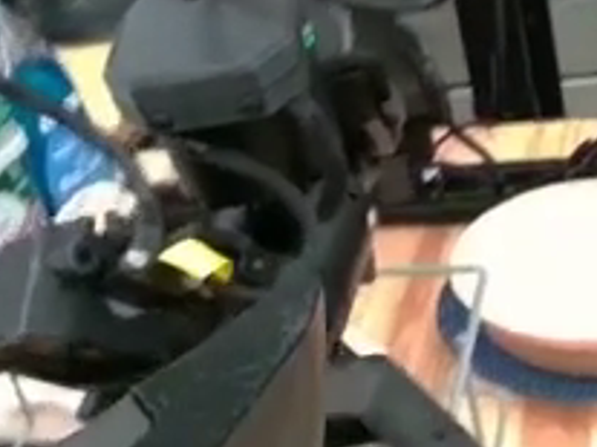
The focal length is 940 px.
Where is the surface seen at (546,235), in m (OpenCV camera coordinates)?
(0.180, 0.008, 0.663)

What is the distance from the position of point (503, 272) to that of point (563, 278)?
4.3 centimetres

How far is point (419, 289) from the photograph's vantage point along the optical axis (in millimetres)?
724

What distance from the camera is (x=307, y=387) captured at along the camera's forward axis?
94 millimetres

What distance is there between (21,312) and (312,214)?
0.095 meters

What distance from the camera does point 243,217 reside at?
1.006ft

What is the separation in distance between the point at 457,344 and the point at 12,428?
0.297 m

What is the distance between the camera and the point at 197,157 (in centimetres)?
29.8

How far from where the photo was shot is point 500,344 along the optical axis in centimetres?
61.1

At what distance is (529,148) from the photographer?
2.819 feet

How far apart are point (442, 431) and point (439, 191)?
0.589 m

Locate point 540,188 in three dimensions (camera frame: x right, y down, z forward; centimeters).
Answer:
(18.8, -2.7, 70.7)

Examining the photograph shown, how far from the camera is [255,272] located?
0.963 feet

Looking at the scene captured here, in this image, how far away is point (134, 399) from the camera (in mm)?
77

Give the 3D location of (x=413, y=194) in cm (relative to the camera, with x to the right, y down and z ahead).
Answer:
(10.3, -2.6, 81.5)

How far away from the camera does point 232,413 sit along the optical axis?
0.243ft
